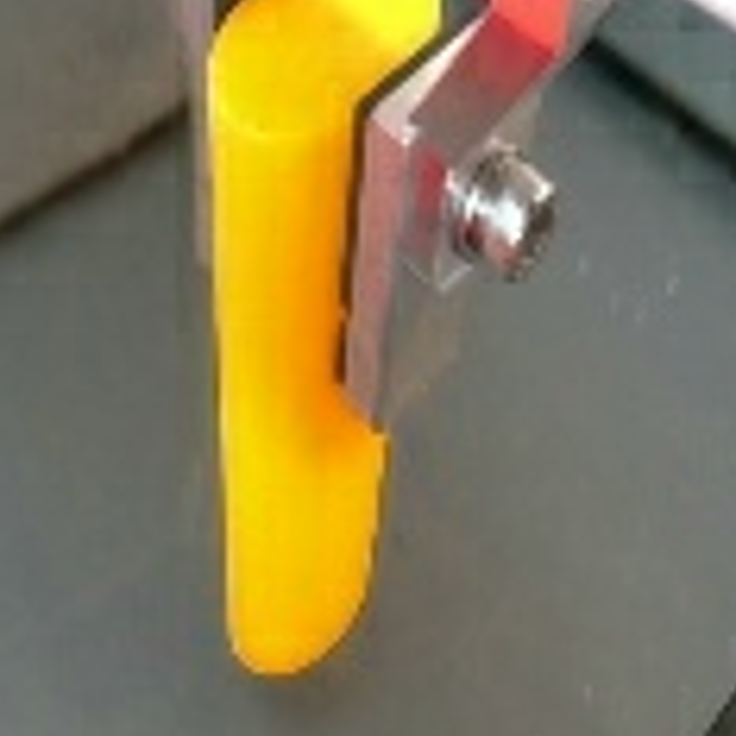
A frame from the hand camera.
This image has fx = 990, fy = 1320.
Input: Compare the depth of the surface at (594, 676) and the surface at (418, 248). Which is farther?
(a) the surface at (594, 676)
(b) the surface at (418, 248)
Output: a
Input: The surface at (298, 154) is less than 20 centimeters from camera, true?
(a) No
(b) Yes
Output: b
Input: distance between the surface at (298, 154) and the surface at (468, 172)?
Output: 2.1 centimeters
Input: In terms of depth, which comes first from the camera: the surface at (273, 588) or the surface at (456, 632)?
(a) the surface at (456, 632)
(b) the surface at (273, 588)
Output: b
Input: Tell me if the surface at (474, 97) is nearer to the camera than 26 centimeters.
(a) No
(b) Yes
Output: b
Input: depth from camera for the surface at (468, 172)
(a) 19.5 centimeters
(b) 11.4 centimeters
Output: b
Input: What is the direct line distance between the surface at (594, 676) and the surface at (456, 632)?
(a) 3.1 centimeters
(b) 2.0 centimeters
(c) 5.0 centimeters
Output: a
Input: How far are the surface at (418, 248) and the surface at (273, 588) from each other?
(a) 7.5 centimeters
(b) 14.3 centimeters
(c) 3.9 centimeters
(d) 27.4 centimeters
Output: a
